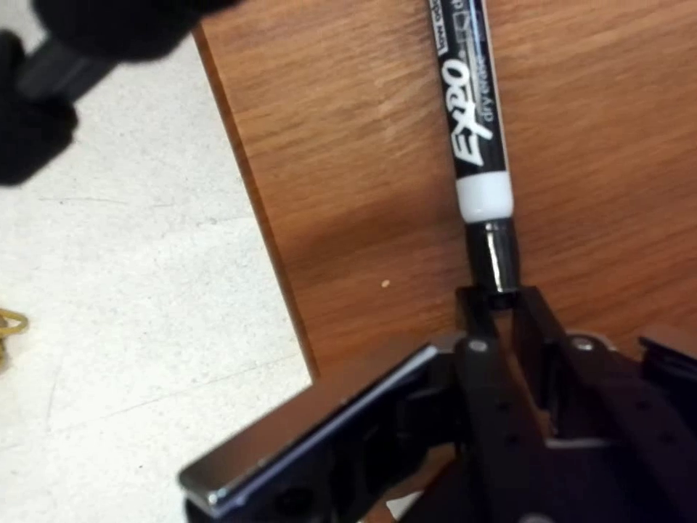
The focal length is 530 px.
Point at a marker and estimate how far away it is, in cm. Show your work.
Position in the image: (473, 122)
Endpoints: (451, 149), (505, 141)
Size in the image = √((505 − 451)² + (149 − 141)²) = 55 px
Physical size ≈ 1.6 cm
Depth = focal length × physical size ÷ size in the image = 530 × 1.6 ÷ 55 = 15.4 cm
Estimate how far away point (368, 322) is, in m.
0.182
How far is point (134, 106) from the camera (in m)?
0.916
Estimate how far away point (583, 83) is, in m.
0.173
